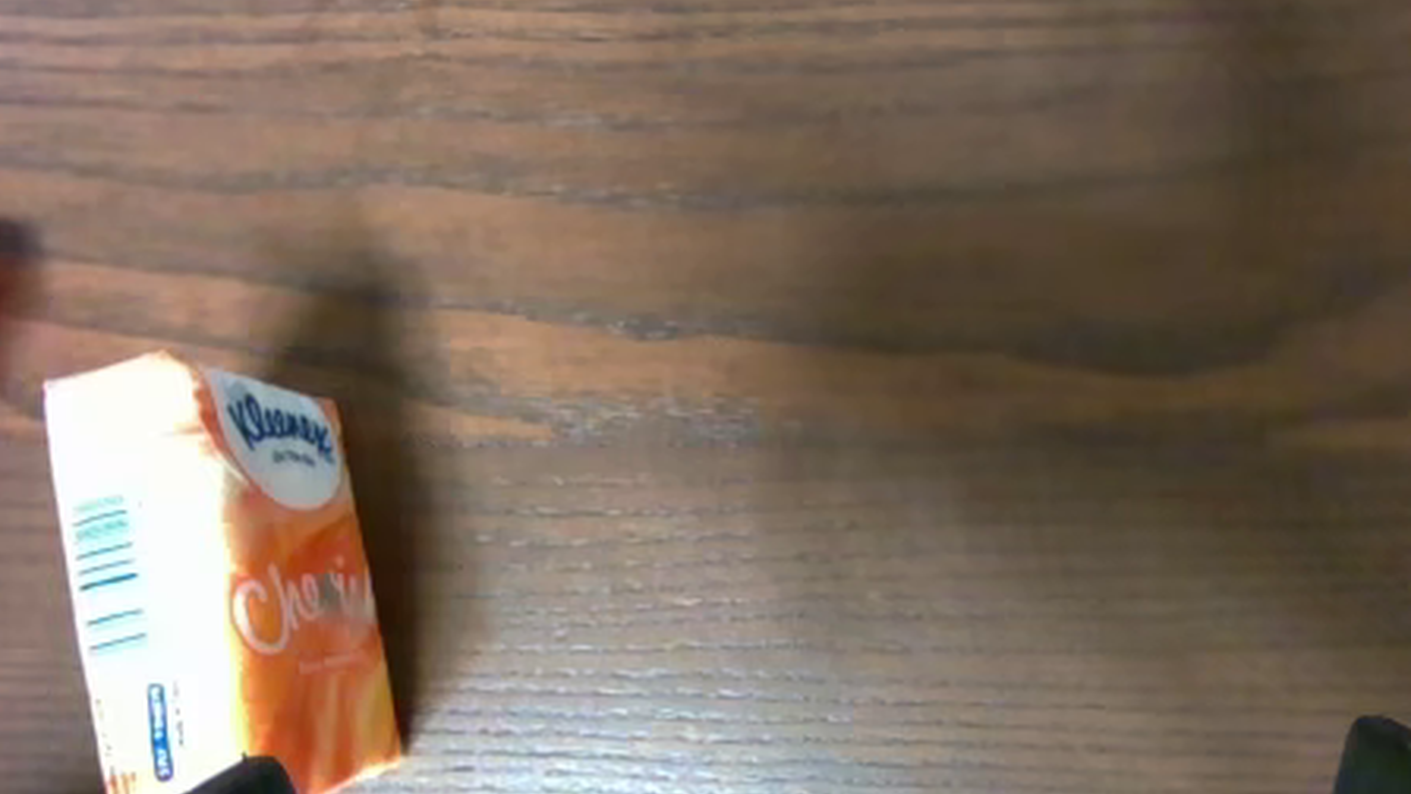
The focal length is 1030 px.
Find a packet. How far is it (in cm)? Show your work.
Pixel: (212, 537)
Opposite edges: (72, 605), (364, 555)
Apparent size = sqrt((364 - 72)^2 + (605 - 555)^2) = 296 px
Physical size ≈ 4.8 cm
Depth = focal length * physical size / apparent size = 1030 * 4.8 / 296 = 16.7 cm
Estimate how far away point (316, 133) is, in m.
0.211
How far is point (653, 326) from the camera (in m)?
0.203
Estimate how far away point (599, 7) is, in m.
0.209
